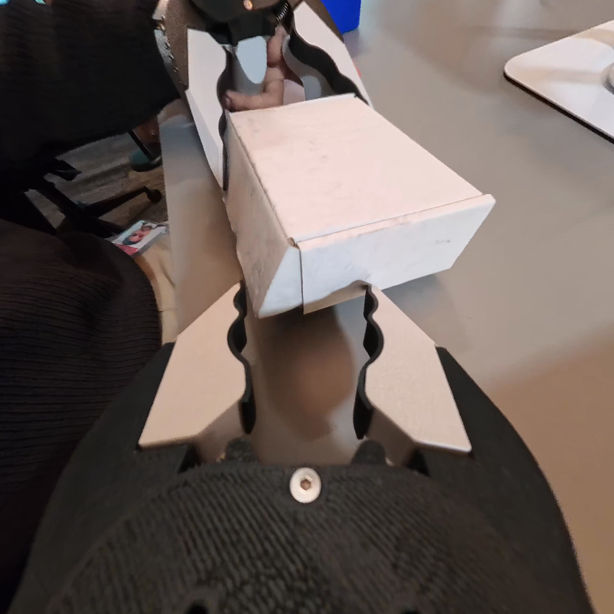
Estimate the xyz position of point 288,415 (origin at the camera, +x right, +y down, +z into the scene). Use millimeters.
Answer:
(-11, 66, 156)

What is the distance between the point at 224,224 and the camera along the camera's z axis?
0.784ft

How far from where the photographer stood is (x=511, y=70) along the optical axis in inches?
10.60

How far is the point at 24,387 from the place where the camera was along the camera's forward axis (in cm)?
18.0

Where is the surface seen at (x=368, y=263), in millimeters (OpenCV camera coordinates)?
(32, -23, 133)

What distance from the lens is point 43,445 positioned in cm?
18.1

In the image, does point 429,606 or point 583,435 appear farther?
point 583,435

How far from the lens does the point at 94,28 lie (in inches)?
9.06

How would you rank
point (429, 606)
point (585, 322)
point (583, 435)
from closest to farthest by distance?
1. point (429, 606)
2. point (583, 435)
3. point (585, 322)

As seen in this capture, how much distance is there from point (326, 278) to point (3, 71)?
1.178 ft

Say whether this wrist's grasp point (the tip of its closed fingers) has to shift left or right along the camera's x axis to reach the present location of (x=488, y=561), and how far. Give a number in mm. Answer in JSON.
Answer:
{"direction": "right", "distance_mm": 29}

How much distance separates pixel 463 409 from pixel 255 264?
0.120 m

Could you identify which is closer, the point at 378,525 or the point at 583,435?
the point at 378,525

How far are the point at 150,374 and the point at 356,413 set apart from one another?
100 millimetres

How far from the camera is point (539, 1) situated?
33.1 centimetres

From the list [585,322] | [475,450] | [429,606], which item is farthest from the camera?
[585,322]

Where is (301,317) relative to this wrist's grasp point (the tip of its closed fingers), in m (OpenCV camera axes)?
(-0.004, 0.022, 0.032)

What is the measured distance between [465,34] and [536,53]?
0.097m

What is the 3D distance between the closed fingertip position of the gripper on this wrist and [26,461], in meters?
0.223

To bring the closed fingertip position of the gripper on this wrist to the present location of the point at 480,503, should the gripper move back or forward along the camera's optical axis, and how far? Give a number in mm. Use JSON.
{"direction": "back", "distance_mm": 102}

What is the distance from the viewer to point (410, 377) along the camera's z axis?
0.254ft

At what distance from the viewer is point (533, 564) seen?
4.4 centimetres

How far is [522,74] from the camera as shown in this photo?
26.3 centimetres

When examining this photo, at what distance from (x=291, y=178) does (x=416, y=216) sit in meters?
0.067

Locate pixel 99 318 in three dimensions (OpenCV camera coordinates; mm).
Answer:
(-191, 11, 236)

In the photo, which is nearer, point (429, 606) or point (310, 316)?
point (429, 606)

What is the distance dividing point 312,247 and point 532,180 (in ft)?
0.707
